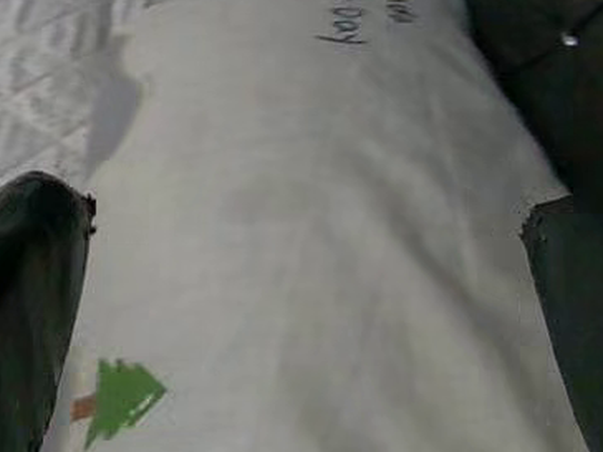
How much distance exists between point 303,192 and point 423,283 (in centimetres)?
7.9

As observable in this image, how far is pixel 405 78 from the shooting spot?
419 mm

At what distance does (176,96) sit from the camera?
438 millimetres

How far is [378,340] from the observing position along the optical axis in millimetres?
298

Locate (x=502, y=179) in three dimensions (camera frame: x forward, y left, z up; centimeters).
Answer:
(37.3, -10.8, 2.6)

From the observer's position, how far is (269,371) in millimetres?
295

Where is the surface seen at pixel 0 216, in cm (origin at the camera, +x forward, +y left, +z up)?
(7.9, 3.6, 0.1)

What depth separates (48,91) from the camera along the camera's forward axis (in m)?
0.703

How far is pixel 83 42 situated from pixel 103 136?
0.350 meters

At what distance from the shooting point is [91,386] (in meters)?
0.332

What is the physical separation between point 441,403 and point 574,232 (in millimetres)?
202

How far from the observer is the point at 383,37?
0.451 metres

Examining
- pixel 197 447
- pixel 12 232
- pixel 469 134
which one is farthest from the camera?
pixel 469 134

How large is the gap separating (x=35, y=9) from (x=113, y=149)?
1.584 feet

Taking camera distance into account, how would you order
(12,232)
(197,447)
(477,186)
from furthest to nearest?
(477,186), (197,447), (12,232)

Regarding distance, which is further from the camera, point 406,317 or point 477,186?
point 477,186

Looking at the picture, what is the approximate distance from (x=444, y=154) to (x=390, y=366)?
0.134m

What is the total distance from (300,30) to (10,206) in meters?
0.403

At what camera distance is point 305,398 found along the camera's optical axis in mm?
286

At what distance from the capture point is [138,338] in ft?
1.083

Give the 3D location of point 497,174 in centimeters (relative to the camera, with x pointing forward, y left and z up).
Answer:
(37.5, -10.6, 2.8)

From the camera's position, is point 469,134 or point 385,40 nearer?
point 469,134

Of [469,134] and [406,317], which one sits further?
[469,134]
